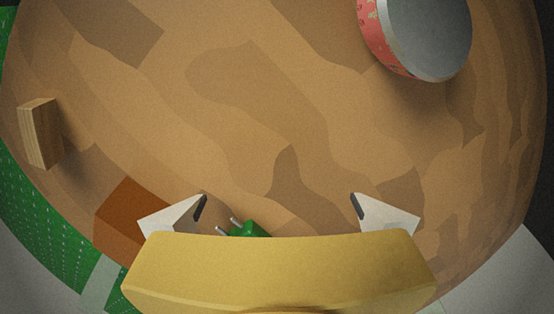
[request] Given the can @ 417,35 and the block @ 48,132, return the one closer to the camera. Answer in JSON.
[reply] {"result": "can"}
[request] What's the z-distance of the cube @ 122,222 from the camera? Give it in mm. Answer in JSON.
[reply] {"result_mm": 121}
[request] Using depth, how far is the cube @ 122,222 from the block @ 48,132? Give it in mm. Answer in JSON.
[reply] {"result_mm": 122}
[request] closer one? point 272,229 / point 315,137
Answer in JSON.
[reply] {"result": "point 315,137"}
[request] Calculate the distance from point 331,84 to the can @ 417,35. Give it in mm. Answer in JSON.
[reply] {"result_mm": 66}
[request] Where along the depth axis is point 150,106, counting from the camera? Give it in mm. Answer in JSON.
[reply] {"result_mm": 129}
